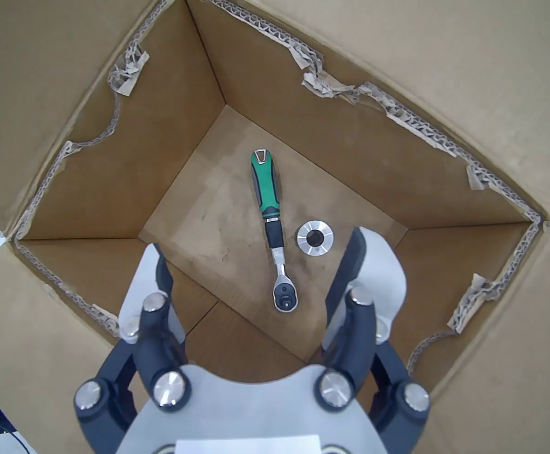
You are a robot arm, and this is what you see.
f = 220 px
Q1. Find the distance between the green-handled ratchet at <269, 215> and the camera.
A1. roughly 10.8 inches

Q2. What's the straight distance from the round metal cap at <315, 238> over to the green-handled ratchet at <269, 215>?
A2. roughly 2.5 inches

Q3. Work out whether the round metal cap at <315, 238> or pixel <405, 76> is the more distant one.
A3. the round metal cap at <315, 238>

